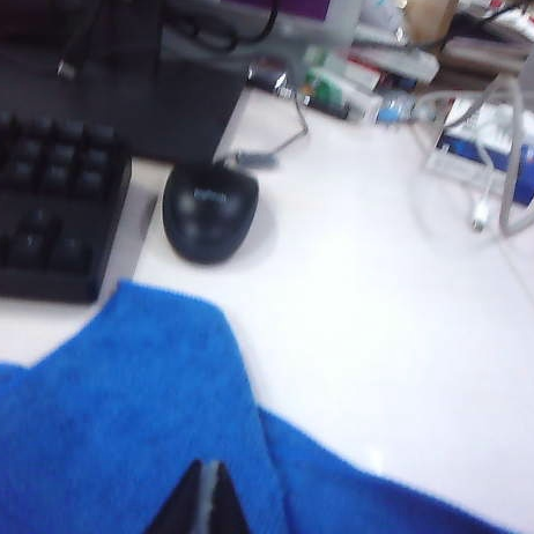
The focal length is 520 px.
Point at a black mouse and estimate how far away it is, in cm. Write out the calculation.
Position in the image: (209, 204)
Opposite edges: (163, 214), (253, 214)
Size in the image = 253 − 163 = 90 px
Actual size ≈ 5.6 cm
Depth = focal length × actual size / size in the image = 520 × 5.6 / 90 = 32.4 cm
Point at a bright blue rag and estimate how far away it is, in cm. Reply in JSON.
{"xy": [73, 444], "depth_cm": 20.4}
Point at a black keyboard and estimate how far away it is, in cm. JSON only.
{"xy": [1, 205], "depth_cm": 28.8}
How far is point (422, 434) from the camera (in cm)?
25.6
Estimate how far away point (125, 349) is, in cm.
25.1
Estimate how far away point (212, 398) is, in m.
0.23
